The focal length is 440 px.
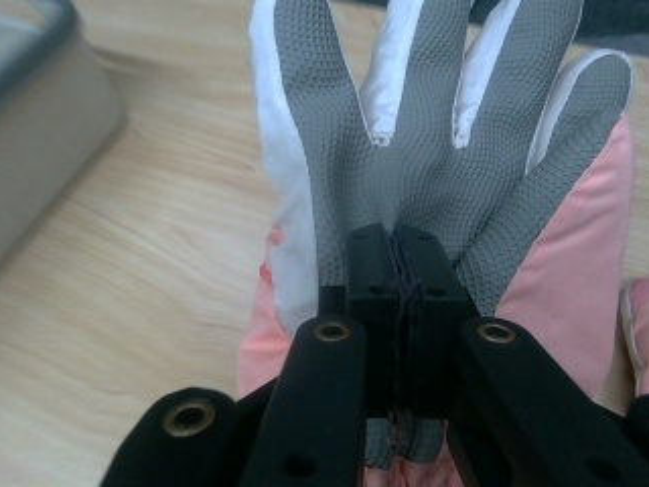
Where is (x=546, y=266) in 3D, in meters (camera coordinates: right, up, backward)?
(0.052, -0.006, -0.101)

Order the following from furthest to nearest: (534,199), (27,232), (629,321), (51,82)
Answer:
(27,232)
(51,82)
(629,321)
(534,199)

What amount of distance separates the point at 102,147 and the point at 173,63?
9.6cm

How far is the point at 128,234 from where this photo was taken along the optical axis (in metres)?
0.281

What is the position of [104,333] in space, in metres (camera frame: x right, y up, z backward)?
(-0.121, -0.050, -0.249)

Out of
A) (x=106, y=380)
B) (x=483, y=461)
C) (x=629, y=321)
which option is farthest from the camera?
(x=106, y=380)

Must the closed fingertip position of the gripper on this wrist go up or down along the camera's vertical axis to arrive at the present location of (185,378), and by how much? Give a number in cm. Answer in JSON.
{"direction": "down", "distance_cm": 6.3}

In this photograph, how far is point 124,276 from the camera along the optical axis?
0.871ft

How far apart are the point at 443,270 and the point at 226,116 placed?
275 millimetres

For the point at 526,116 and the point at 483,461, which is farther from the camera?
the point at 526,116

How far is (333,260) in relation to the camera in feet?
0.344

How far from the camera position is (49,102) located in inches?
10.38

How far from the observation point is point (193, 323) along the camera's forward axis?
0.806 ft

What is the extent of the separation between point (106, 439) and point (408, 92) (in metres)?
0.213

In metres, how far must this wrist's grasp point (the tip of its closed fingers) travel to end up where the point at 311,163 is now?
0.032

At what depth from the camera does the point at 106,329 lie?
250 mm

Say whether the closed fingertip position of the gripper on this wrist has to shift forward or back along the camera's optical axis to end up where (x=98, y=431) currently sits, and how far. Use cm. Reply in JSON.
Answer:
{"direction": "forward", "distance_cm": 11.1}

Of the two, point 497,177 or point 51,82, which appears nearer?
point 497,177

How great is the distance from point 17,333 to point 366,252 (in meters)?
0.247

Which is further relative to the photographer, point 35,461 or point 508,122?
point 35,461

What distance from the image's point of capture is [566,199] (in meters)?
0.103

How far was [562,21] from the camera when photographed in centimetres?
12.4

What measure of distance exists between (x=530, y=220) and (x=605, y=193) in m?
0.018

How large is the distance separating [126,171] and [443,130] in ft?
0.823

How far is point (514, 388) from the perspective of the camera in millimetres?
57

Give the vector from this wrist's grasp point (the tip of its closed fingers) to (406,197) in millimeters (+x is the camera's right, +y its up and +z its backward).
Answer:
(9, 19, -10)

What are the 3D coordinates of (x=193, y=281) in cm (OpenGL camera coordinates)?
(-7.5, -2.2, -25.9)
